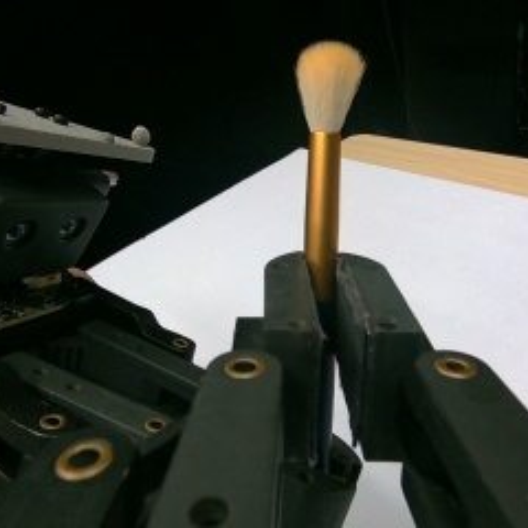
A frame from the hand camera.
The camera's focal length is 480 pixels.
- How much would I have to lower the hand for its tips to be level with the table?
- roughly 16.4 cm
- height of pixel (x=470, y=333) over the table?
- roughly 0.0 cm
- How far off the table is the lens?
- roughly 23.4 cm
